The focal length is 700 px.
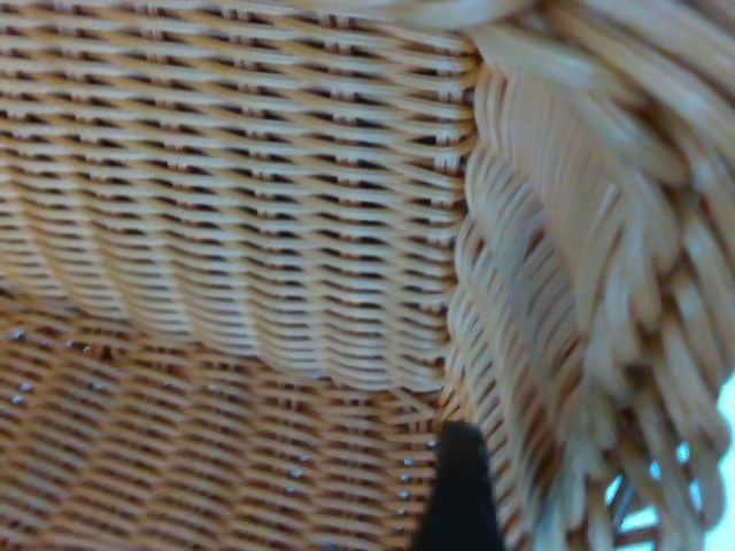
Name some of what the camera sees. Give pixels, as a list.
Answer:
- tan weave (230, 230)

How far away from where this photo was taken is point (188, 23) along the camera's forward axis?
9.97 inches

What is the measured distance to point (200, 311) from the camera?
0.315m

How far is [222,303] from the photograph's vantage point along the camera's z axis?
1.014ft
